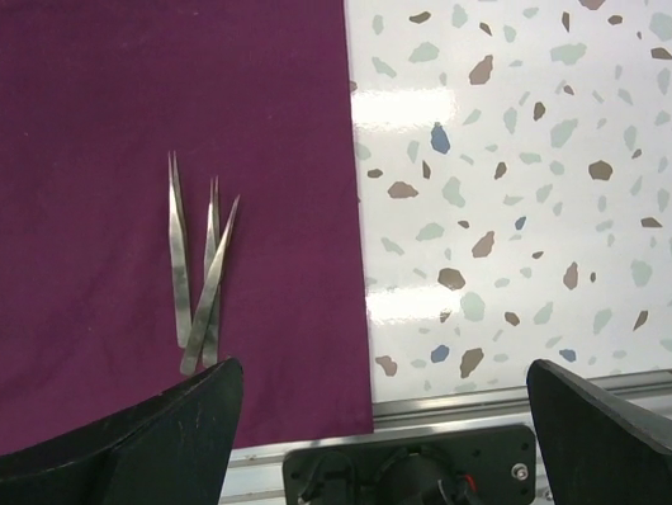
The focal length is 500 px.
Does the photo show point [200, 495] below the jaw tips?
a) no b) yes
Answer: b)
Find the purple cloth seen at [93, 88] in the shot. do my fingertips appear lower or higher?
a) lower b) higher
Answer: a)
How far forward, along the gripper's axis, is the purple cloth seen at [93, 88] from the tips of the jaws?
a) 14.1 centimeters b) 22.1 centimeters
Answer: b)
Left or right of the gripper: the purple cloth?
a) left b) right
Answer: a)
